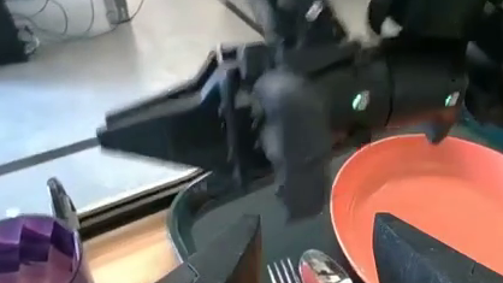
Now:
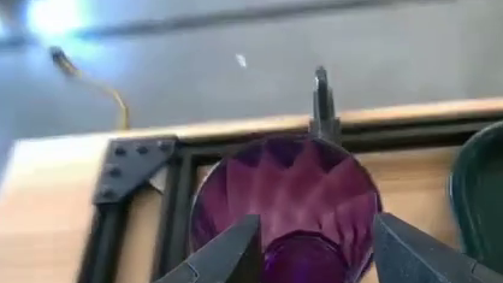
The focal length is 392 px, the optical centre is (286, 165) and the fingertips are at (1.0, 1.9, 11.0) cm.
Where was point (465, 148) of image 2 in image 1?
[172, 208]
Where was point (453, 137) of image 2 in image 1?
[162, 203]
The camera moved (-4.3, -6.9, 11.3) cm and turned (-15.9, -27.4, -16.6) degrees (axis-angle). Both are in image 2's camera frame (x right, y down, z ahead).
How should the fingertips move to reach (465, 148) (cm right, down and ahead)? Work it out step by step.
In image 1: (172, 208)
Lens distortion: small
Corrected for the turn = (172, 208) rotated by (15.9, 27.4, 16.6) degrees = (371, 91)
Parallax in x = 371 - 465 = -94 px
Pixels from centre = 371 - 286 = 85 px
Depth = (focal length * move right - pixels from centre * move ahead) / parallax = (392 * (-4.3) - 85 * 11.3) / (-94) = (-1685.6 - 960.5) / (-94) = -2646.1 / (-94) = 28.1 cm
Right of the camera = (x - centre x) * depth / focal length = (465 - 286) * 28.1 / 392 = 12.8 cm
Down from the camera = (y - centre y) * depth / focal length = (148 - 165) * 28.1 / 392 = -1.2 cm
Offset = (right, down, depth) - fingertips = (12.8, -1.2, 28.1) - (1.0, 1.9, 11.0) = (11.8, -3.1, 17.1) cm
Between the fingers? no
